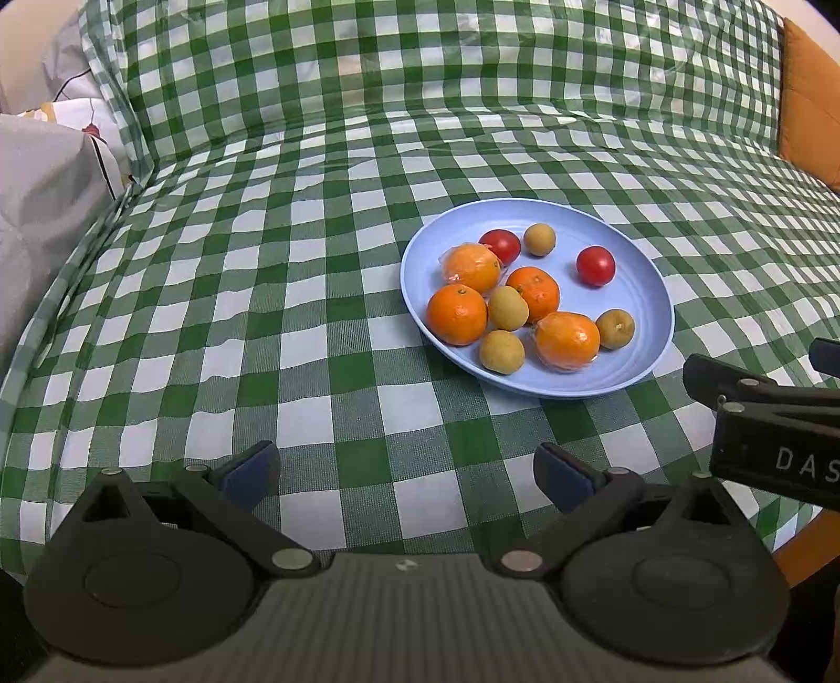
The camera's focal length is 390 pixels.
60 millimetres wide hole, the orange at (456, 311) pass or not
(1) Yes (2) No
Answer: 1
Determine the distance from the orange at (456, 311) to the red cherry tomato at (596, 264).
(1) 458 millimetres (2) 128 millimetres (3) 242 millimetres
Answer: 2
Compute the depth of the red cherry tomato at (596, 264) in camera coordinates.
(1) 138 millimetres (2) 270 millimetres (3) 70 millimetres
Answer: 2
